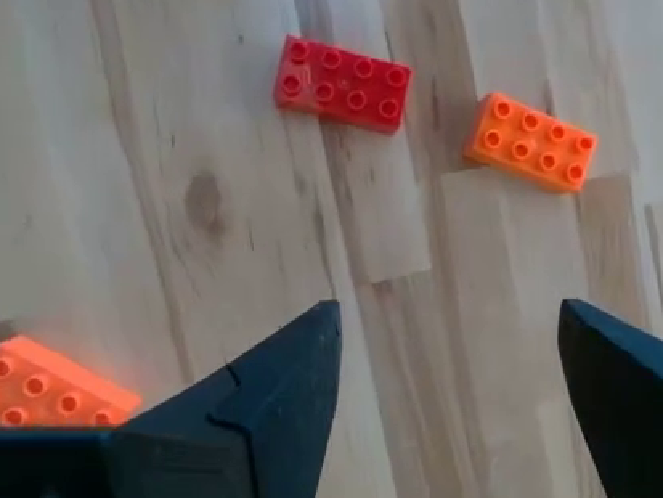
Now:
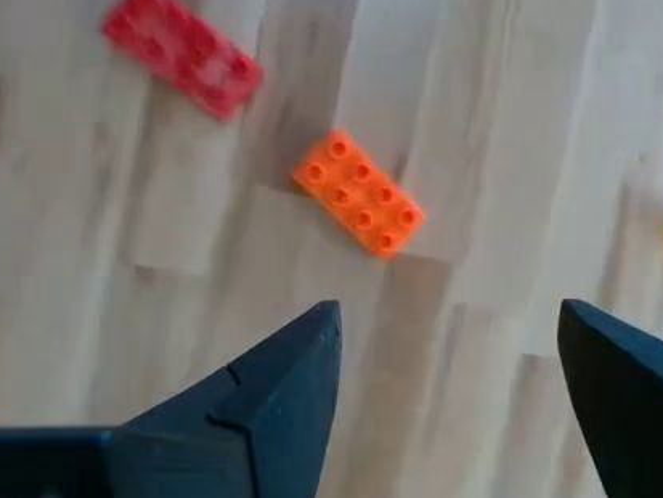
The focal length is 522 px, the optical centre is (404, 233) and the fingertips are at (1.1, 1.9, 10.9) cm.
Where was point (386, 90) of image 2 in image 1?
[510, 43]
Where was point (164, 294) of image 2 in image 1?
[404, 298]
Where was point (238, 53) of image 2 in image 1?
[388, 65]
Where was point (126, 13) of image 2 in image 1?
[291, 72]
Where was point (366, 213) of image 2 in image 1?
[548, 154]
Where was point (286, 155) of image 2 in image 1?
[449, 138]
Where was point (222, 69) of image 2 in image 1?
[380, 85]
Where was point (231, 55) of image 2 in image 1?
[385, 68]
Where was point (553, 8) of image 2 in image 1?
out of view
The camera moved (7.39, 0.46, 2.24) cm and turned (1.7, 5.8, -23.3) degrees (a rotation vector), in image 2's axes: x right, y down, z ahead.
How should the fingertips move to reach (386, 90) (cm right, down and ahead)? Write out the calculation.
In image 1: (510, 43)
Lens distortion: small
With the camera's turn undone = (510, 43) rotated by (-1.7, -5.8, 23.3) degrees = (518, 109)
Parallax in x = 518 − 386 = 132 px
Pixels from centre = 518 − 404 = 114 px
Depth = (focal length × move right − pixels from centre × move ahead) ÷ parallax = (522 × 7.39 − 114 × 2.24) ÷ 132 = (3857.58 − 255.36) ÷ 132 = 3602.22 ÷ 132 = 27.3 cm
Right of the camera = (x − centre x) × depth ÷ focal length = (386 − 404) × 27.3 ÷ 522 = -0.9 cm
Down from the camera = (y − centre y) × depth ÷ focal length = (90 − 233) × 27.3 ÷ 522 = -7.5 cm
Offset = (right, down, depth) − fingertips = (-0.9, -7.5, 27.3) − (1.1, 1.9, 10.9) = (-2.0, -9.4, 16.4) cm
Is that point where the fingertips would close? no
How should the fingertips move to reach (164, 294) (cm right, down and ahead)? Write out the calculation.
In image 1: (404, 298)
Lens distortion: small
With the camera's turn undone = (404, 298) rotated by (-1.7, -5.8, 23.3) degrees = (323, 298)
Parallax in x = 323 − 164 = 159 px
Pixels from centre = 323 − 404 = -81 px
Depth = (focal length × move right − pixels from centre × move ahead) ÷ parallax = (522 × 7.39 − (-81) × 2.24) ÷ 159 = (3857.58 − (-181.44)) ÷ 159 = 4039.02 ÷ 159 = 25.4 cm
Right of the camera = (x − centre x) × depth ÷ focal length = (164 − 404) × 25.4 ÷ 522 = -11.7 cm
Down from the camera = (y − centre y) × depth ÷ focal length = (294 − 233) × 25.4 ÷ 522 = 3.0 cm
Offset = (right, down, depth) − fingertips = (-11.7, 3.0, 25.4) − (1.1, 1.9, 10.9) = (-12.8, 1.1, 14.5) cm
Is that point where the fingertips would close? no
